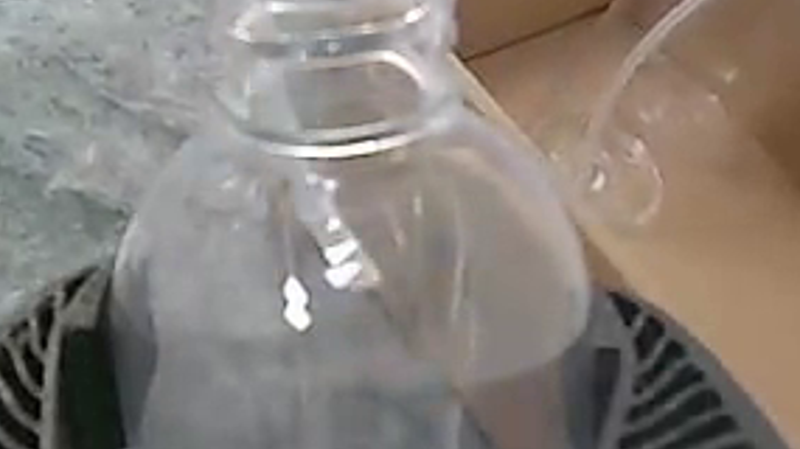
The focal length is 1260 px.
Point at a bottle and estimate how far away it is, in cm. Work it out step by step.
Position in the image: (352, 296)
Edge pixels: (114, 332), (588, 322)
Size in pixels = √((588 − 114)² + (332 − 322)²) = 474 px
Real size ≈ 4.5 cm
Distance = focal length × real size ÷ size in pixels = 1260 × 4.5 ÷ 474 = 12.0 cm
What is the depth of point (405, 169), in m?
0.116
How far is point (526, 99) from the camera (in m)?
0.315
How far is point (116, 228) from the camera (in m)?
0.239
